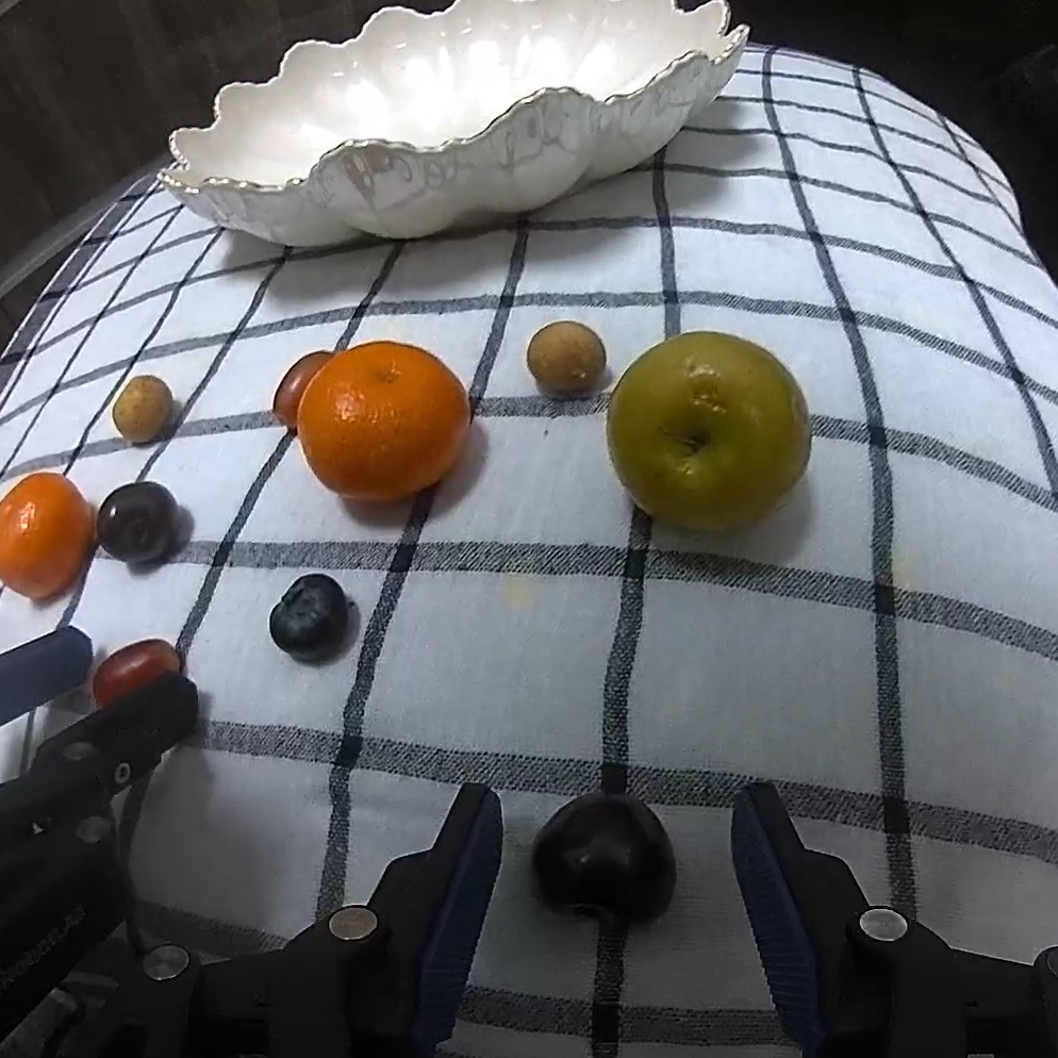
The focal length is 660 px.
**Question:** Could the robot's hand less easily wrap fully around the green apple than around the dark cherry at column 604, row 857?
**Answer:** Yes

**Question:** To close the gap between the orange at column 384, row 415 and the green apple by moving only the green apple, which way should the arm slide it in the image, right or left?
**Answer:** Left

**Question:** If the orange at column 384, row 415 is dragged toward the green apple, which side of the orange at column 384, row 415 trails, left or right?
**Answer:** Left

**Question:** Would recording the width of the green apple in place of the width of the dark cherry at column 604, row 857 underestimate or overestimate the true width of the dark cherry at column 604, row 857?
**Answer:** Overestimate

